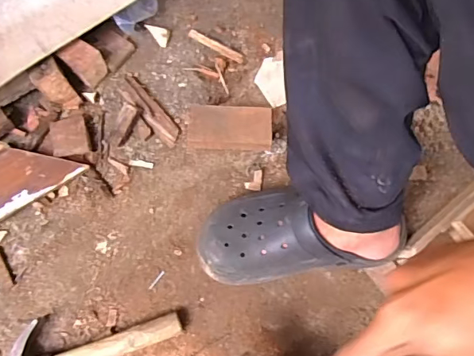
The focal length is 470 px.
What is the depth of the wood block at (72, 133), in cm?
66.9
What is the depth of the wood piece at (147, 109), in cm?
68.4
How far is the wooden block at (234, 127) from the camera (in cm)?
67.4
